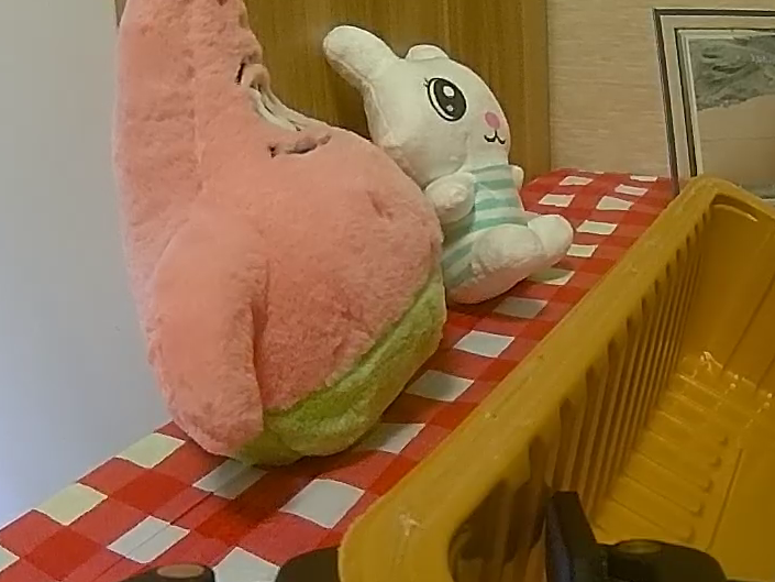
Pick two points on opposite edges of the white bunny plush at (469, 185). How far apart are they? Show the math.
Actual span: about 15.6 cm
Opposite edges: (405, 55), (518, 282)
Apparent span = sqrt((518 - 405)^2 + (282 - 55)^2) = 254 px
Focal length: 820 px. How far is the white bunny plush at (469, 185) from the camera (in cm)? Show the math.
Distance from the camera = focal length * actual span / apparent span = 820 * 15.6 / 254 = 50.4 cm
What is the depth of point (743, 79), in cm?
60.7
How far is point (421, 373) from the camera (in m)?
0.438
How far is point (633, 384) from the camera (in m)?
0.230
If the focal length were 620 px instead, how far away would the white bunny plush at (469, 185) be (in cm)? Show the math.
Distance from the camera = focal length * actual span / apparent span = 620 * 15.6 / 254 = 38.1 cm
